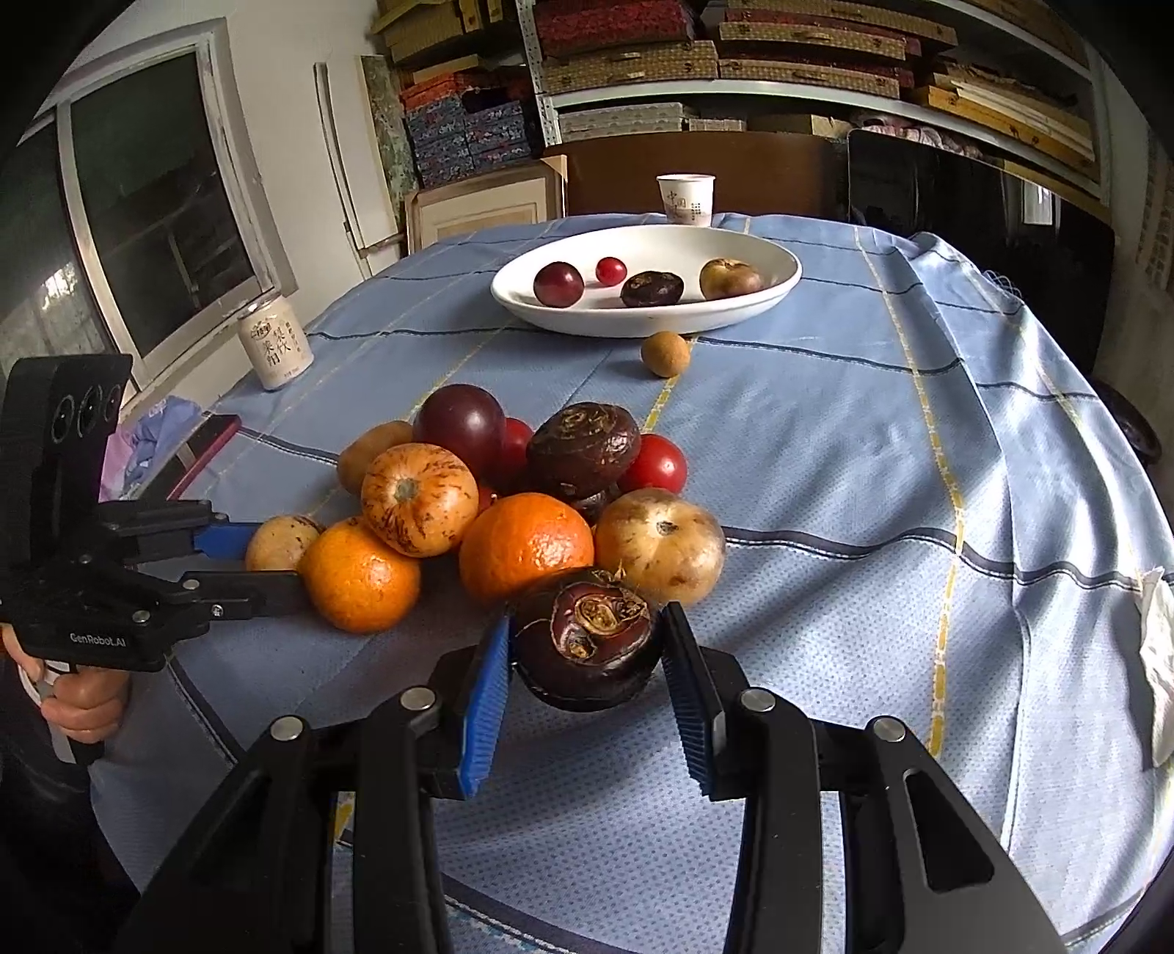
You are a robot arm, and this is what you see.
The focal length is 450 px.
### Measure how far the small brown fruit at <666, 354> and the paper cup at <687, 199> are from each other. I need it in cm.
36.0 centimeters

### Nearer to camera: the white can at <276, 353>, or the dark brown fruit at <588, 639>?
the dark brown fruit

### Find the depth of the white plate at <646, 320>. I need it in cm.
25.6 centimeters

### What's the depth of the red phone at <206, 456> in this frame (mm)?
301 millimeters

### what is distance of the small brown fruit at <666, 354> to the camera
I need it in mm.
245 millimeters

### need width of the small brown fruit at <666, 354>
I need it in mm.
28 millimeters

